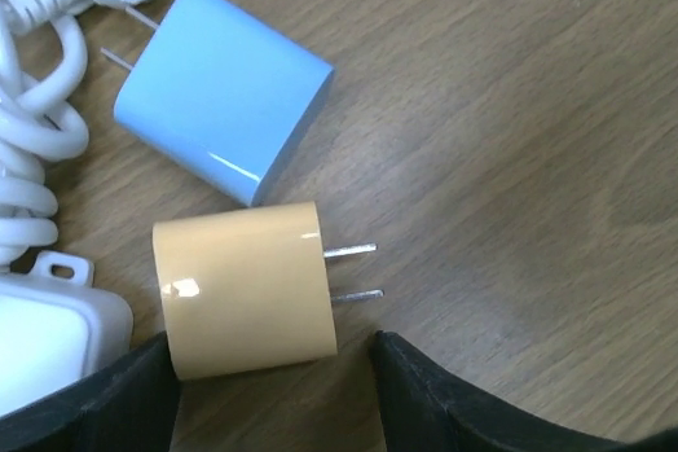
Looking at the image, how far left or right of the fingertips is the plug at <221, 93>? 0.013 m to the left, approximately.
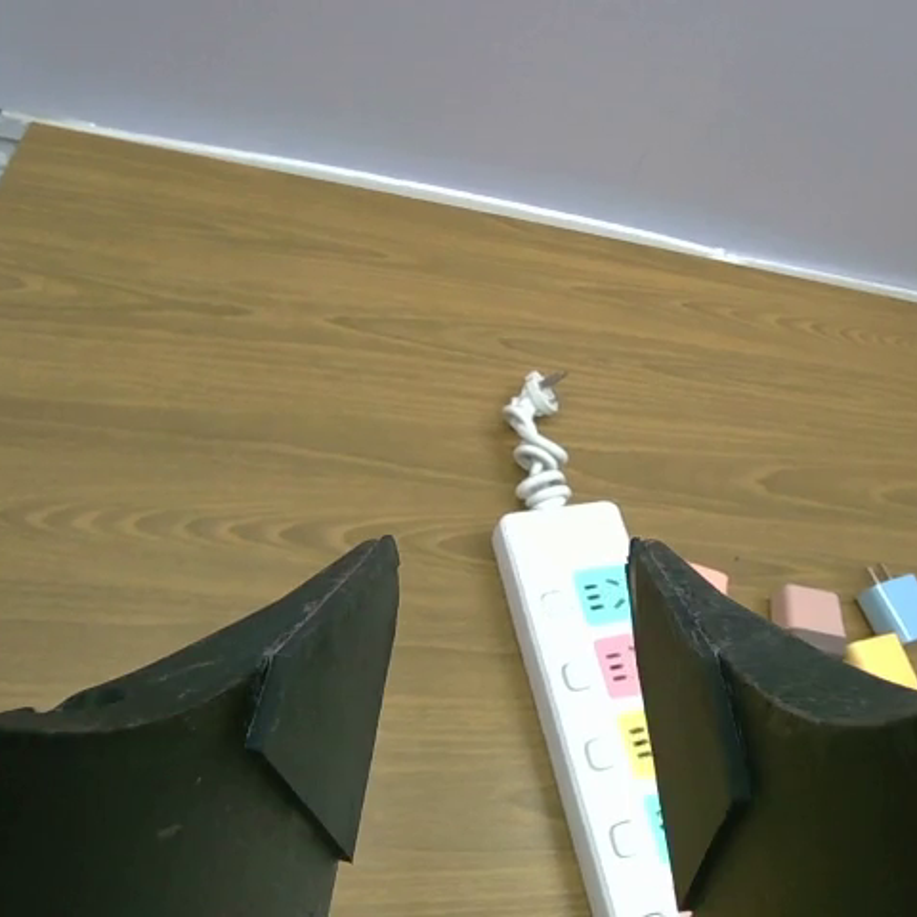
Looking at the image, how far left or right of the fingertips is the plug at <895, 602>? 0.242 m to the right, approximately.
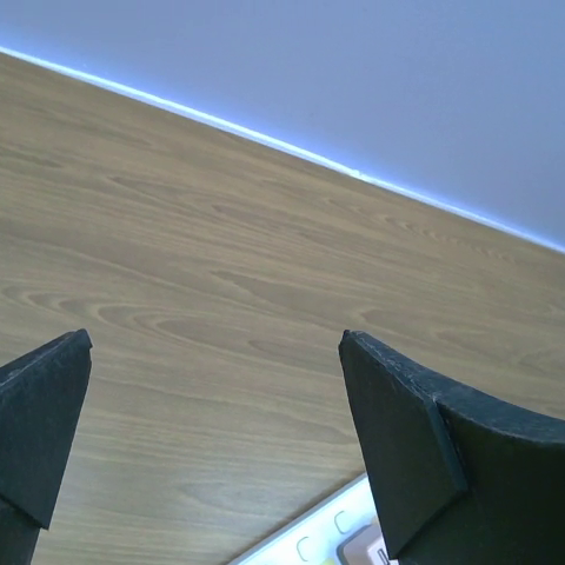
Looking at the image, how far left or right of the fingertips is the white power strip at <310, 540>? 0.067 m to the right, approximately.
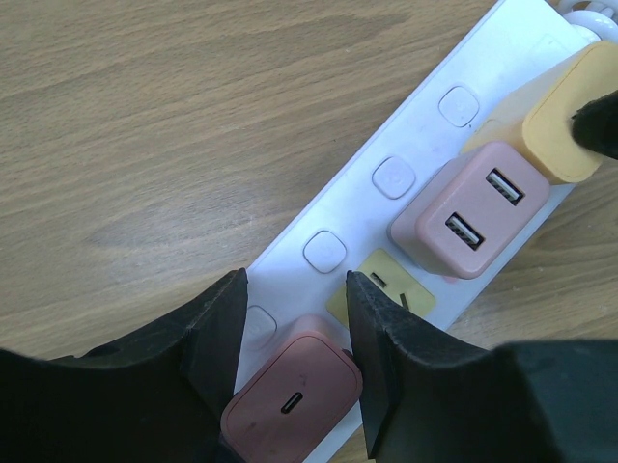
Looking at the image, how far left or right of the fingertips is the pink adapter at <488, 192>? 0.057 m to the right, approximately.
